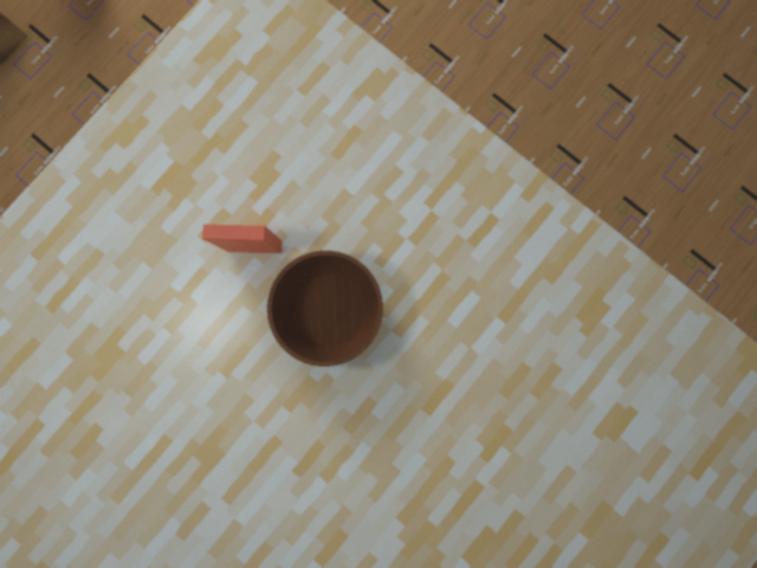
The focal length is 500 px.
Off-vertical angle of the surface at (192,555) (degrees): 90 degrees
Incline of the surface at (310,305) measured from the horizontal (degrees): 0 degrees
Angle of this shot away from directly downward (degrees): 5 degrees
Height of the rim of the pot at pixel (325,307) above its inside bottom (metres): 0.05 m
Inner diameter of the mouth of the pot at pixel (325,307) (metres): 0.11 m
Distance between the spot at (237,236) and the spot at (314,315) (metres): 0.12 m
